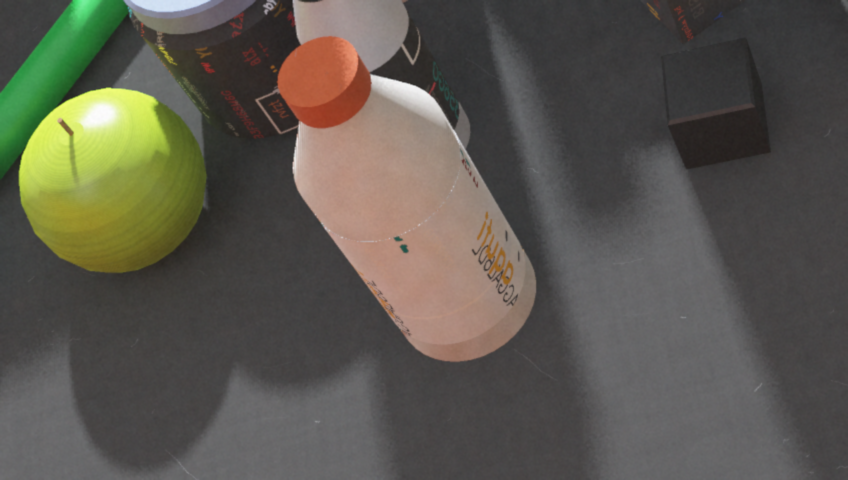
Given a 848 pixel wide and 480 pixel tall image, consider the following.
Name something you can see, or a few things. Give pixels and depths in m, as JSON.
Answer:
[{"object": "block", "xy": [715, 104], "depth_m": 0.716}]

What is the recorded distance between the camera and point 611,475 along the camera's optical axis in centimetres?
68.7

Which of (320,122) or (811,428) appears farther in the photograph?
(811,428)

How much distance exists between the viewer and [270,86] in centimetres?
80.1

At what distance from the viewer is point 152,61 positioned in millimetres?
889

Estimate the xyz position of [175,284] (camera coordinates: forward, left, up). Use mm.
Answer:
(810, 111, -20)

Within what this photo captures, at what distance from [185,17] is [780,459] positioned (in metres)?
0.305

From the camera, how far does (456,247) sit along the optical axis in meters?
0.678

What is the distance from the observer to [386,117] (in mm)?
638

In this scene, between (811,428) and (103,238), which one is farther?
(103,238)

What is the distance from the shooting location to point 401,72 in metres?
0.738

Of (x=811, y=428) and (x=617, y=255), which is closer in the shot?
(x=811, y=428)

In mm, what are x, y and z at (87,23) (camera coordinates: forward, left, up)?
(887, 164, 106)

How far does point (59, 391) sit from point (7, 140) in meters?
0.138

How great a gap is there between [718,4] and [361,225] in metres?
0.214

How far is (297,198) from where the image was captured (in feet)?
2.663

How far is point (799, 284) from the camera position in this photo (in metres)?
0.702

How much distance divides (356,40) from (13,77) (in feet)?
0.788
